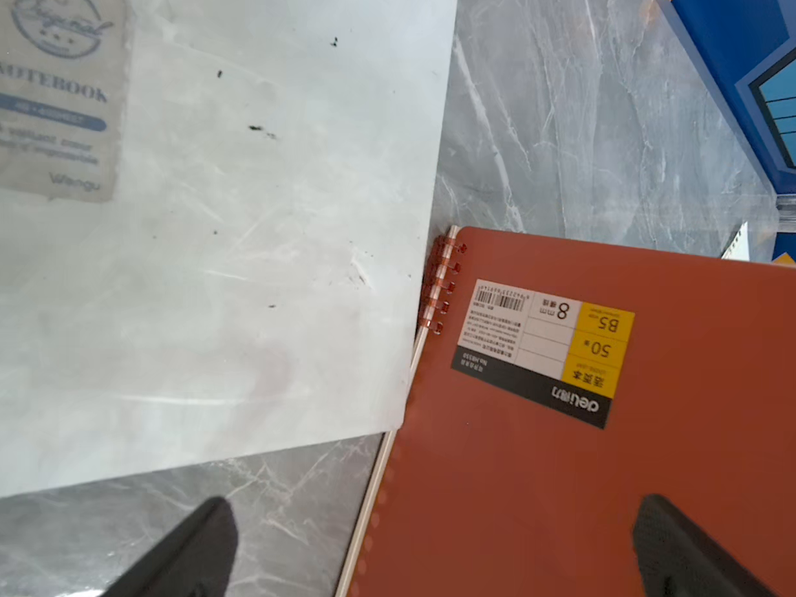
Aim at the frosted notebook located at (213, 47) image vertical direction: up
approach-axis distance from the gripper tips to the frosted notebook (cm): 10.0
